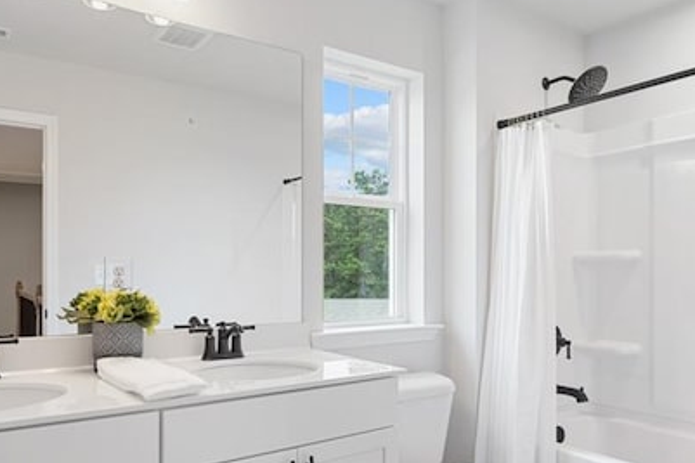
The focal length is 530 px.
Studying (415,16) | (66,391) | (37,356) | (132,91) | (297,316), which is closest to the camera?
(66,391)

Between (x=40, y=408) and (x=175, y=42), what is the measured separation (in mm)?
1350

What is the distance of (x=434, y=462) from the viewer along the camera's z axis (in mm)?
2186

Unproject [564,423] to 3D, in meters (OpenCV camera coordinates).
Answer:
(1.07, 0.97, 2.76)

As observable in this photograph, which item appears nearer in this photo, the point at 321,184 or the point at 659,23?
the point at 321,184

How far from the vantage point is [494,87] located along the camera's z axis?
2705 mm

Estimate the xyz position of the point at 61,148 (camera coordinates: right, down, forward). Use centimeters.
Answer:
(-93, -27, 163)

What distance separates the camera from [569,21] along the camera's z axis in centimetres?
310

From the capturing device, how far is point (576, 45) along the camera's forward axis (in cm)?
326

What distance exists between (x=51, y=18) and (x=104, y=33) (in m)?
0.17

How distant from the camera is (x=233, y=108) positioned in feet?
6.74

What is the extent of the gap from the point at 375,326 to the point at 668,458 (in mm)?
1593

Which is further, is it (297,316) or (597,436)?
(597,436)

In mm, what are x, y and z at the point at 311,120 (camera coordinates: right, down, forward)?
(-162, -458, 2235)

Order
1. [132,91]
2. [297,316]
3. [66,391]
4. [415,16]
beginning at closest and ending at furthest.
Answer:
[66,391]
[132,91]
[297,316]
[415,16]

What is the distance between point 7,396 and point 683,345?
118 inches

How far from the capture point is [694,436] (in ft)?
8.83

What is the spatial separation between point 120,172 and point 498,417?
1894 mm

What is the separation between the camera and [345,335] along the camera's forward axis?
225cm

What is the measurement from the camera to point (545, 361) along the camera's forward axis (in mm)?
2392

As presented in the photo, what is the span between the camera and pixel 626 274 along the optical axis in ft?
10.0

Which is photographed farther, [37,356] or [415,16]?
[415,16]

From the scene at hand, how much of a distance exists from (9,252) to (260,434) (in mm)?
938
